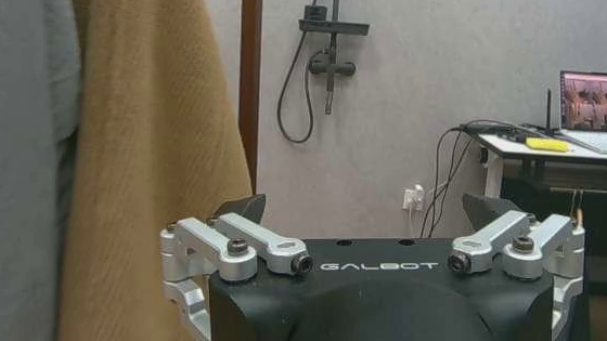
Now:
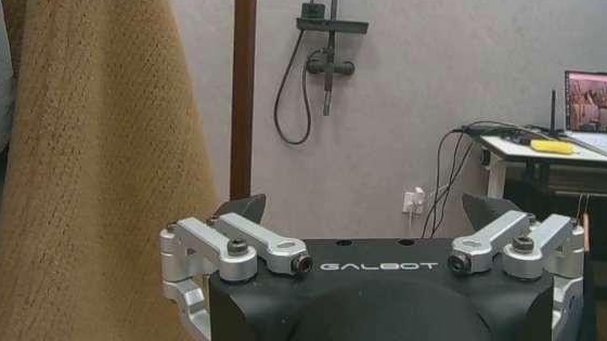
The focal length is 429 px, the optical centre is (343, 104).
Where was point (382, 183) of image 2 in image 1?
[382, 181]
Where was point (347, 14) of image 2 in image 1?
[348, 16]
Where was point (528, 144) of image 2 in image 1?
[524, 142]
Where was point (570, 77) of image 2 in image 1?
[566, 77]
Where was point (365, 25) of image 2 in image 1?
[366, 27]
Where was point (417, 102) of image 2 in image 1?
[417, 101]
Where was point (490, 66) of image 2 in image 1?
[488, 66]
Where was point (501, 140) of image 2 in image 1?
[498, 138]
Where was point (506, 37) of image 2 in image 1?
[504, 38]
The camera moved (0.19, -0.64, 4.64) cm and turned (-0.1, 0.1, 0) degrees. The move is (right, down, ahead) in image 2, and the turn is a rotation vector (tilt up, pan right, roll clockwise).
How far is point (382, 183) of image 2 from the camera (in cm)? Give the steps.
Match in image 1: (382, 181)
Lens distortion: small
Without the rotation = (382, 181) rotated by (0.1, -0.1, 0) degrees = (381, 180)
Parallax in y = 180 - 183 = -3 px, too small to triangulate
Depth by eye ≈ 184.4 cm
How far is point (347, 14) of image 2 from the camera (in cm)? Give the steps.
Match in image 1: (348, 16)
Lens distortion: small
Without the rotation = (348, 16) rotated by (0.1, -0.1, 0) degrees = (347, 15)
Parallax in y = 15 - 14 = 1 px, too small to triangulate
Depth by eye ≈ 176.3 cm
